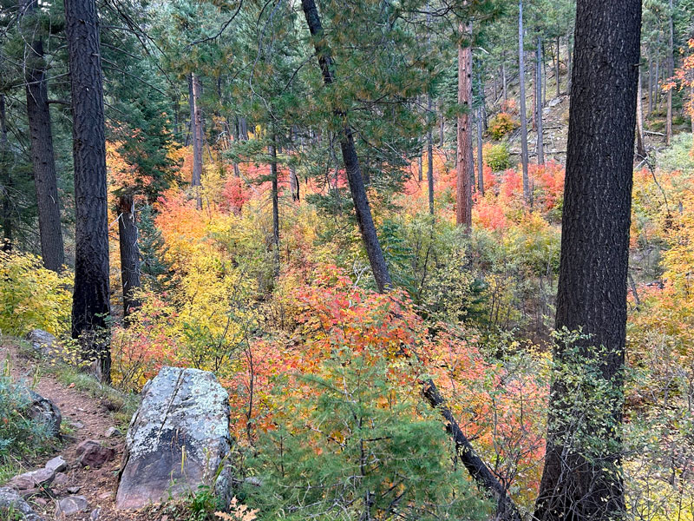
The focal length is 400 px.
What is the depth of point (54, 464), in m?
2.848
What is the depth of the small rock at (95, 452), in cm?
304.3
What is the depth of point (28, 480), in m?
2.592
